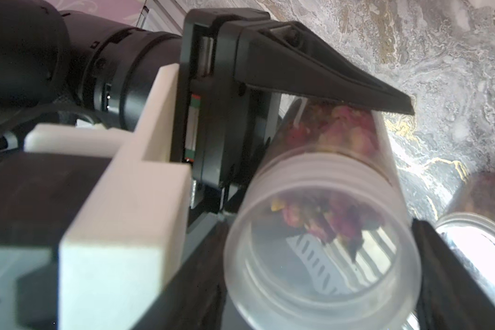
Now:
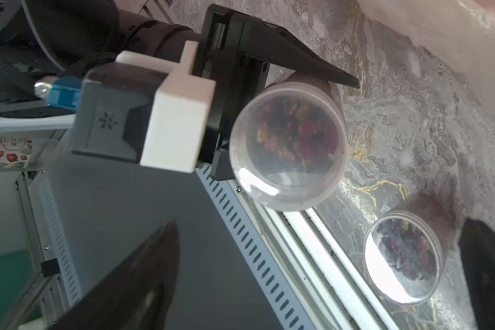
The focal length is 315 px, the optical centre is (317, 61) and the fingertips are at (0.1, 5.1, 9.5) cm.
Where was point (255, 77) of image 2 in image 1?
[265, 101]
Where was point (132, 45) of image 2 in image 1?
[97, 70]
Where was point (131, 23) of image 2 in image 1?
[95, 37]
